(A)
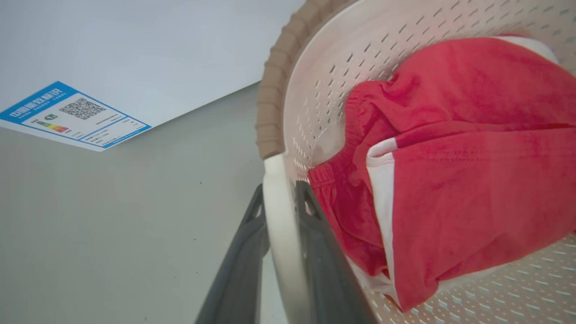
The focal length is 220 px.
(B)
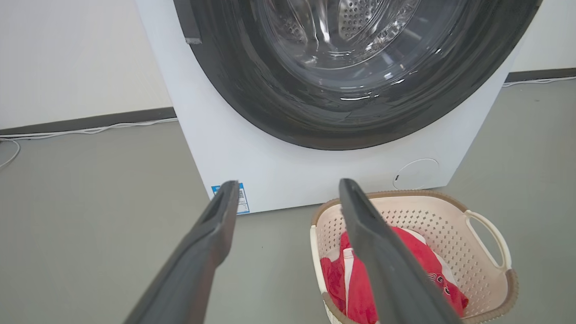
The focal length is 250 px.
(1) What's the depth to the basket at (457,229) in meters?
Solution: 0.50m
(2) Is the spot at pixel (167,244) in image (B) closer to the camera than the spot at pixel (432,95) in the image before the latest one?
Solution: No
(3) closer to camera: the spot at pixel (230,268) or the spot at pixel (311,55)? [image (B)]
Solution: The spot at pixel (311,55)
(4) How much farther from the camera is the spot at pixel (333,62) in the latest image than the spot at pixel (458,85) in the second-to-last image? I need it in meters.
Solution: 0.30m
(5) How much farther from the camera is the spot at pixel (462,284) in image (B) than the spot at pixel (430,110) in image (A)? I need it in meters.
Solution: 0.32m
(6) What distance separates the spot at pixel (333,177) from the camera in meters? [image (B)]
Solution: 0.58m
